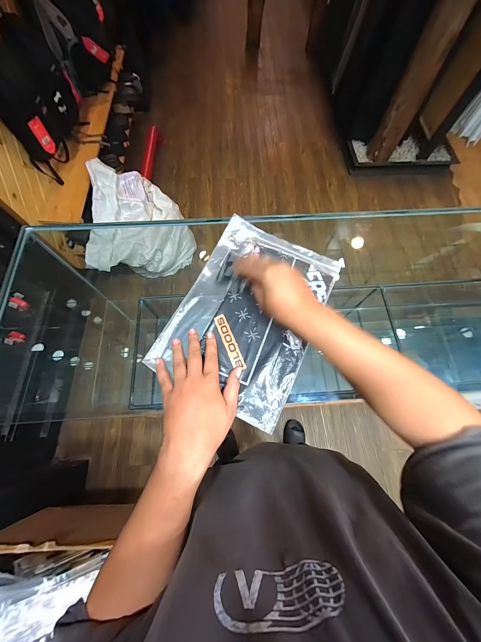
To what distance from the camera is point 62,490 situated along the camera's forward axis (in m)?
1.31

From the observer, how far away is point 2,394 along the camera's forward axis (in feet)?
3.70

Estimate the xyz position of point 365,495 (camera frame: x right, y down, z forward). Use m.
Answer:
(0.168, 0.235, 0.318)

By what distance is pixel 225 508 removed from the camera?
33.1 cm

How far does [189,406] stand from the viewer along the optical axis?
325 millimetres

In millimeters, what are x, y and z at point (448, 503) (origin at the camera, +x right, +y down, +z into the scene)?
(215, 189, 244)

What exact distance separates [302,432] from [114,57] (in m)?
3.01

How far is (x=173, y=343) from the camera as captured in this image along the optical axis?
16.17 inches

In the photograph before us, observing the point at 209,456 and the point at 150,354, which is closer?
the point at 209,456

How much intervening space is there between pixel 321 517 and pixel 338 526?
2.3 centimetres

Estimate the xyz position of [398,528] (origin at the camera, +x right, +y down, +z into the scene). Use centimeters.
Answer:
(16.9, 22.3, 25.3)

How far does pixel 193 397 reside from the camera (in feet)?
1.08

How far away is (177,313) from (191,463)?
249mm

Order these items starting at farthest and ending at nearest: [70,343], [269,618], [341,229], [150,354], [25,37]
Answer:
[341,229] → [70,343] → [25,37] → [150,354] → [269,618]

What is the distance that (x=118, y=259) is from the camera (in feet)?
4.89

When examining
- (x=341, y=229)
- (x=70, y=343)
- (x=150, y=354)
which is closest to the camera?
(x=150, y=354)

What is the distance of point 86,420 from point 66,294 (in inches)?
32.10

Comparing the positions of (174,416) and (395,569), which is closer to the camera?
(395,569)

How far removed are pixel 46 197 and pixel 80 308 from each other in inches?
26.30

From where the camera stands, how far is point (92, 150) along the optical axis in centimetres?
146.9

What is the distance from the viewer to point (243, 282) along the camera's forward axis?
44.1 cm

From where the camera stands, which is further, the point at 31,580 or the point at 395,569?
the point at 31,580

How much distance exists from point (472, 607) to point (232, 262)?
467 millimetres
